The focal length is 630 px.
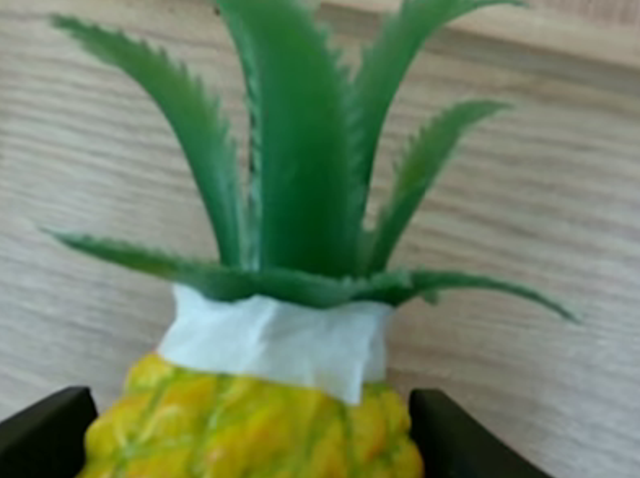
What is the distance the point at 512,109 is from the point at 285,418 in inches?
3.55

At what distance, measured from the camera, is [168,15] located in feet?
0.489

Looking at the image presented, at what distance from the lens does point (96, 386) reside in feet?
0.480

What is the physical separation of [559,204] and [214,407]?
0.091 metres

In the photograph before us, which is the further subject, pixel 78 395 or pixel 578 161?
pixel 578 161

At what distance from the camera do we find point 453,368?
0.139m

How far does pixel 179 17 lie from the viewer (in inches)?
5.86

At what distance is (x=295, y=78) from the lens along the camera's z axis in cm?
8.8

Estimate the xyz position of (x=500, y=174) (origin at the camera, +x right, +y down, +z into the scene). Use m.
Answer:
(0.040, -0.014, 0.140)

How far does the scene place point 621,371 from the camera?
0.135 m

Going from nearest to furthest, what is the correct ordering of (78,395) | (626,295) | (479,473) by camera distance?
(479,473)
(78,395)
(626,295)

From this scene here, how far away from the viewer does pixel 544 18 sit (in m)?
0.126

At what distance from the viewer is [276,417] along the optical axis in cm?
8.5

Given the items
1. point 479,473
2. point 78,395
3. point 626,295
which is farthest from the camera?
point 626,295

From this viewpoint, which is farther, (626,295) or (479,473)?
(626,295)

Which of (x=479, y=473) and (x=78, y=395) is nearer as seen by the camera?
(x=479, y=473)

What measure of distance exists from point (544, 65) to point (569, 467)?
0.087 m

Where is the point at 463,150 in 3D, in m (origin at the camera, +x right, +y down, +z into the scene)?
(0.032, -0.020, 0.141)

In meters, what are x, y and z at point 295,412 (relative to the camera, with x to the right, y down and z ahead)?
(-0.003, 0.024, 0.086)

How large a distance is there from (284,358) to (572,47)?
86 mm

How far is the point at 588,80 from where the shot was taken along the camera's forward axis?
136 mm

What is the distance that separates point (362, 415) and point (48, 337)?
9.0 centimetres

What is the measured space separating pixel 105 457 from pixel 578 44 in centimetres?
11.3
